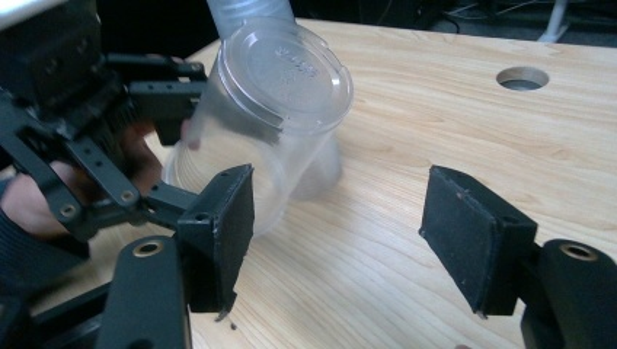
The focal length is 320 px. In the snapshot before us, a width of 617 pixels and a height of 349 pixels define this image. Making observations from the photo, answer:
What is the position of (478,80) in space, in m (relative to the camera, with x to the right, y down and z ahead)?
(0.198, -0.109, 0.366)

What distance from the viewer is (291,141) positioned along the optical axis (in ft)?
0.35

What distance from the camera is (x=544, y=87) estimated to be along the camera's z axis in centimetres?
33.2

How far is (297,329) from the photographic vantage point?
0.22 metres

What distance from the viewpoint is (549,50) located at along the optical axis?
1.231 feet

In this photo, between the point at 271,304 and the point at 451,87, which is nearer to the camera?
the point at 271,304

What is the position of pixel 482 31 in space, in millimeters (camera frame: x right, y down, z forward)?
(887, -727, 1597)

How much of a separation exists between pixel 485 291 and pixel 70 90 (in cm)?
19.6

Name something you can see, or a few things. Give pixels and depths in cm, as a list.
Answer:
- cup (272, 102): 10.1 cm

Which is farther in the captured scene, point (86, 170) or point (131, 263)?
point (86, 170)

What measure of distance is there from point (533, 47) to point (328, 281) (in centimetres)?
38.4

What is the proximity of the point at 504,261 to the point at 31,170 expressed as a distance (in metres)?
0.18

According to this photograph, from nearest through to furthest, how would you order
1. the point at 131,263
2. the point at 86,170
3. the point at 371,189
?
the point at 131,263, the point at 86,170, the point at 371,189

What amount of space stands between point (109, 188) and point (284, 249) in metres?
0.16

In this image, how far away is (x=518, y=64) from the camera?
370 mm

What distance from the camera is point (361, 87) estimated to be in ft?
1.35

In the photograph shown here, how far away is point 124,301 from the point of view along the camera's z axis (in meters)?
0.05

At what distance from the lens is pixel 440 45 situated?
44.1 cm
